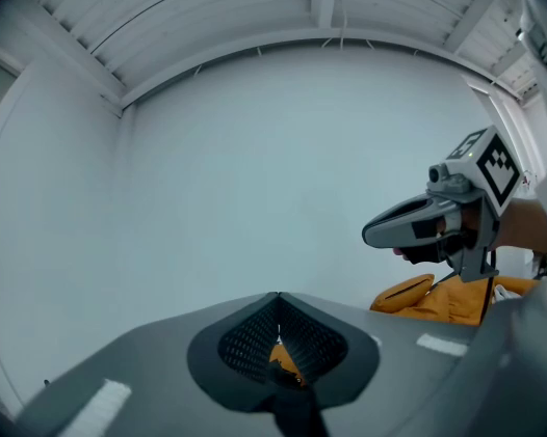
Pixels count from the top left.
Who's farther from the camera here, the surface at (336, 189) or the surface at (177, 138)? It's the surface at (177, 138).
Let me know the depth of the wall located at (211, 195). Roughly 0.905 m.
Say the depth of the surface at (177, 89). About 1.086 m.
What's the distance between the surface at (161, 97) and the wall located at (211, 195)? 1.256 m or so.
Let me know whether the surface at (393, 152) is farther from the camera than 0.6 m. Reply YES or NO. YES
Report the depth value at the surface at (208, 210). Estimated at 0.895 m.
In this picture, how far from the camera is the surface at (289, 118)? Roughly 0.919 m.
If I'm looking through this camera, how far away is the surface at (161, 97)? It's roughly 1.101 m from the lens.
